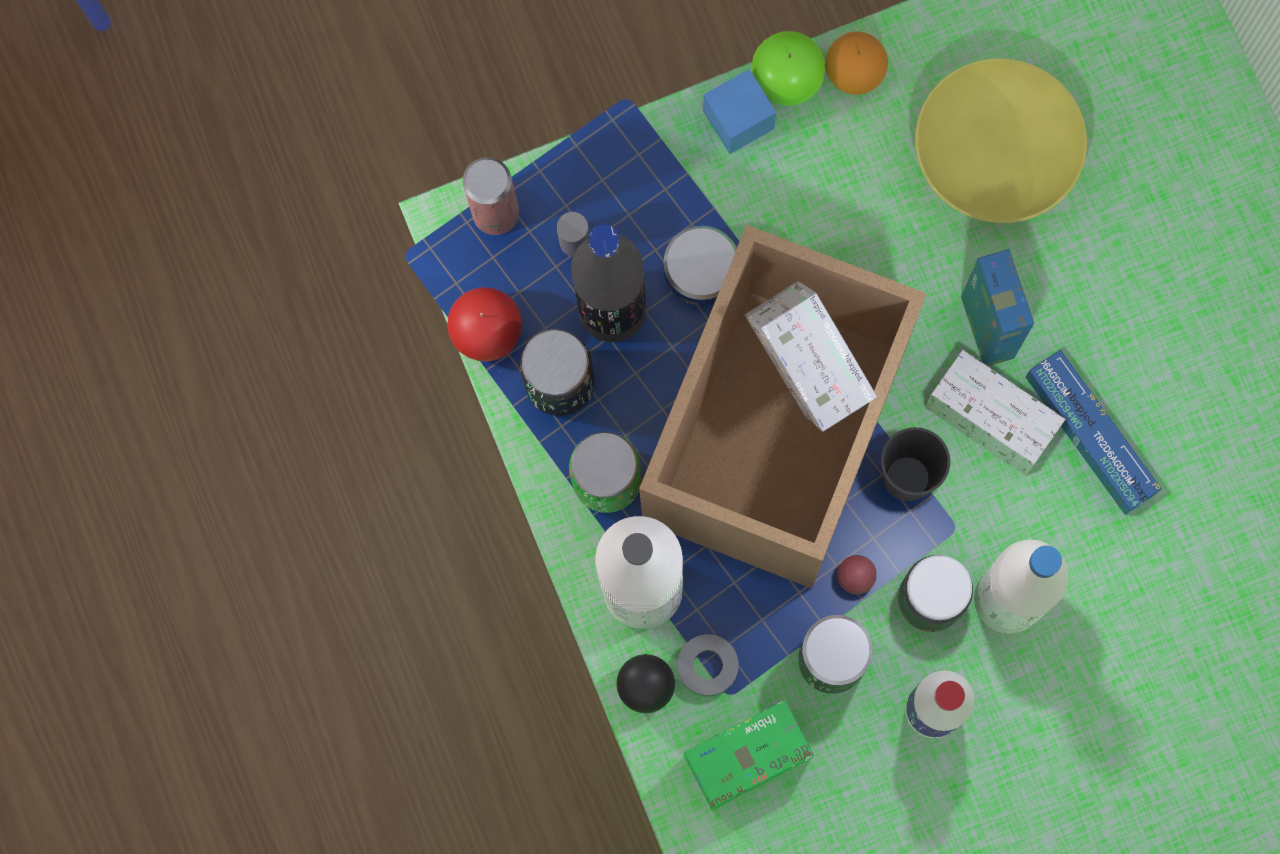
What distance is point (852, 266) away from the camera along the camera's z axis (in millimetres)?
2634

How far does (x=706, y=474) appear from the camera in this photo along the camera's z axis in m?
2.815

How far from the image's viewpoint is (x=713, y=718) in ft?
9.079

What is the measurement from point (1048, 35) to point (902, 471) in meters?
0.537

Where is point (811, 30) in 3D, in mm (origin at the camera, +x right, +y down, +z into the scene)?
(260, -601, 3853)

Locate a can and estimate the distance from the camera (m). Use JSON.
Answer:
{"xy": [835, 654], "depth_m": 2.667}

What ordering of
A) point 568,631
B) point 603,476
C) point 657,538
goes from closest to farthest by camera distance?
1. point 657,538
2. point 603,476
3. point 568,631

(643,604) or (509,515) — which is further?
(509,515)

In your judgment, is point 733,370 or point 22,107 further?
point 22,107

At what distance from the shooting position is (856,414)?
2.825 meters

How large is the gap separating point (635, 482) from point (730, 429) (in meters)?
0.147

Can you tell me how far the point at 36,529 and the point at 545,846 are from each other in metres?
0.880

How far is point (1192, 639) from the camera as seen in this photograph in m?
2.774

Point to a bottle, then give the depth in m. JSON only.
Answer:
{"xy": [640, 571], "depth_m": 2.517}

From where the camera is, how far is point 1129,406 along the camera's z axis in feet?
9.268

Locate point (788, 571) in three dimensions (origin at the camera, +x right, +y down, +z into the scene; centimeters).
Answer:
(16.0, 15.6, 273.7)

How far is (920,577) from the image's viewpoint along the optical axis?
2690mm

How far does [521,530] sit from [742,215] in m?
0.970

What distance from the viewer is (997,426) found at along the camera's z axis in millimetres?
2749
